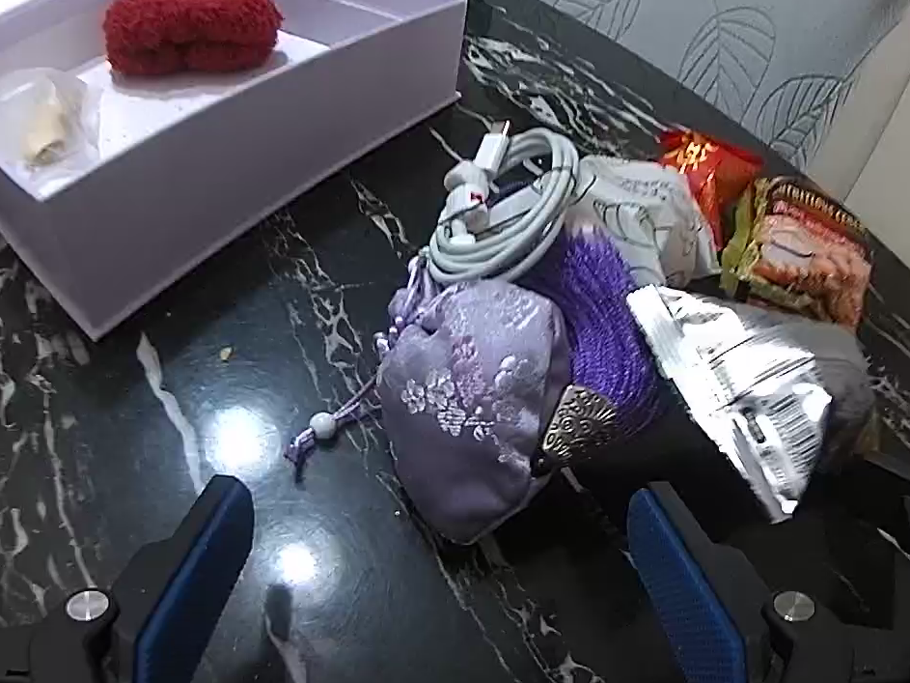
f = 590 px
Query: If the left and right halves of the photo were swapped, would the red fluffy scrunchie end up in the left half?
Result: no
Query: Sweeping your eyes across the image from right to left, which do you reach first, the lilac embroidered pouch or the red fluffy scrunchie?
Result: the lilac embroidered pouch
Query: If the camera's far clipping plane were pulled steadily inward, which of the lilac embroidered pouch or the red fluffy scrunchie would get clipped first?
Result: the red fluffy scrunchie
Query: Using a camera frame where z increases straight out from the lens, is the z value of the lilac embroidered pouch larger than that of the red fluffy scrunchie?
Result: no
Query: Seen by the camera, which item is not farther left, the silver snack packet at (777, 388) or the lilac embroidered pouch?
Result: the silver snack packet
Query: Viewed upside down, would the lilac embroidered pouch look lower in the photo than the red fluffy scrunchie?
Result: no
